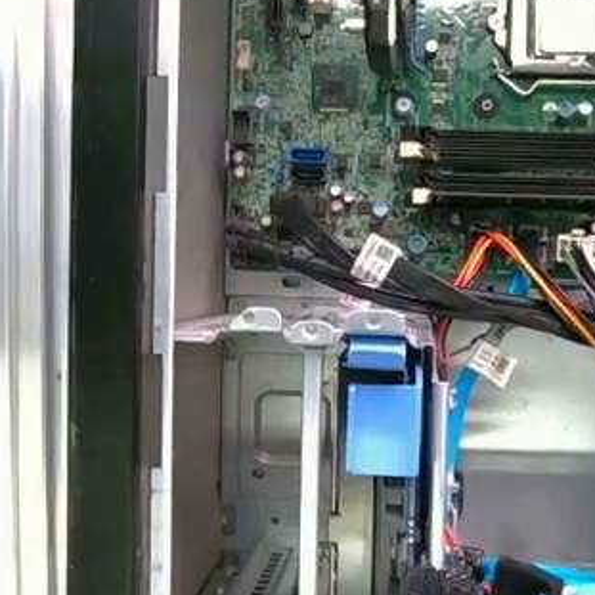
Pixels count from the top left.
Query: Tell me the width of the blue bracket located at column 385, row 421 in the real world. (in mm)
Result: About 22 mm.
Query: What is the true length of the blue bracket located at column 385, row 421, not its size in pixels, in mm?
Result: About 40 mm.
